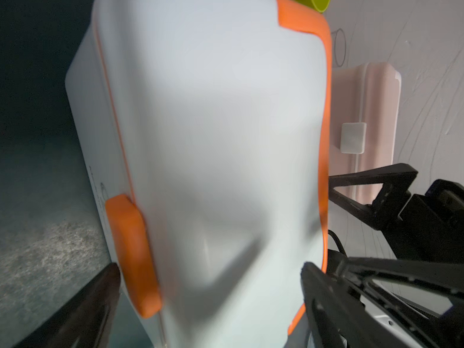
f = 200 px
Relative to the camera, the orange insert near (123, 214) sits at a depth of 8.1cm.
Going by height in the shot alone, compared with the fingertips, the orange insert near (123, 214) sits higher.
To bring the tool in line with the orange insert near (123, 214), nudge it left.
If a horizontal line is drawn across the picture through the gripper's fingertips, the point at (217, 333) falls below it.
